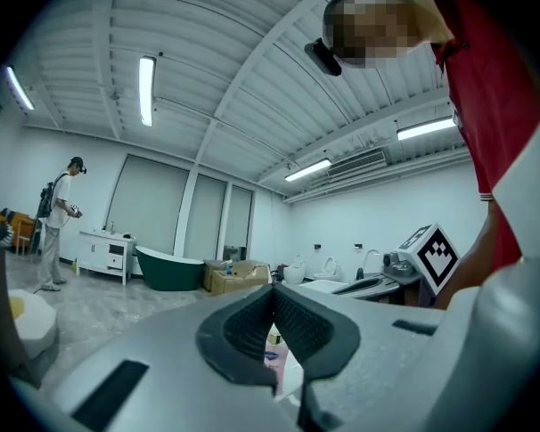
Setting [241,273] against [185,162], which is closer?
[241,273]

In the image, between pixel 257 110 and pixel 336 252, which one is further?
pixel 336 252

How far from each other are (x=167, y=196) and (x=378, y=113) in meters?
4.492

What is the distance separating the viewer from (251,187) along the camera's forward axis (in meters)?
4.152

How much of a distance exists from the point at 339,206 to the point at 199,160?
3.956 meters

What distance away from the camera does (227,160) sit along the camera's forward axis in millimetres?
3262

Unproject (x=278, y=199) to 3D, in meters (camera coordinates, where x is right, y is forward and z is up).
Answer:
(0.303, 4.786, 0.609)

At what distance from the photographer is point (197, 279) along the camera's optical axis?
2351 millimetres

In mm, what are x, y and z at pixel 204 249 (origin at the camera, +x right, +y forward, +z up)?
(-1654, 3140, -852)

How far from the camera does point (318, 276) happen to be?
2879 mm

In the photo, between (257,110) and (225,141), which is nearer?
(257,110)

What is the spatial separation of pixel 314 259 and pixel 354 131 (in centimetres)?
349.0

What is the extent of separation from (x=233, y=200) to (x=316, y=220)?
2.626 m

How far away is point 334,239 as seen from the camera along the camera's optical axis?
356.9 centimetres

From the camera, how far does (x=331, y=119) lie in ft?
6.178

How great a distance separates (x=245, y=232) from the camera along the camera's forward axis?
3.899 meters

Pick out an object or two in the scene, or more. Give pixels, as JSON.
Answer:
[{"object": "bottle", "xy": [274, 353]}]

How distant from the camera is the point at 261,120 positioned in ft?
6.762
